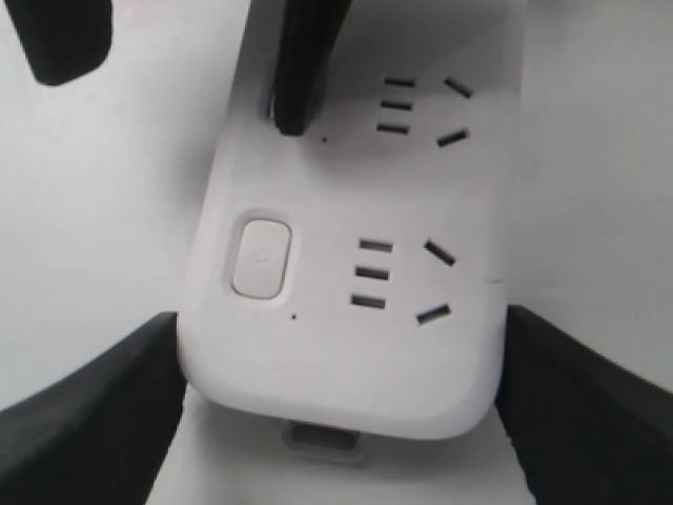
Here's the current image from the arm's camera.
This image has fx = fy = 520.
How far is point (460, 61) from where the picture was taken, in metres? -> 0.128 metres.
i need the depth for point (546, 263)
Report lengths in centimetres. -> 14.5 centimetres.
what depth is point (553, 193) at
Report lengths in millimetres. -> 150 millimetres.
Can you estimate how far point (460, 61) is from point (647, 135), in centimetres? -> 6.8 centimetres.
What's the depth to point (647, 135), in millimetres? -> 155 millimetres.
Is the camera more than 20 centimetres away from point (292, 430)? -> No.
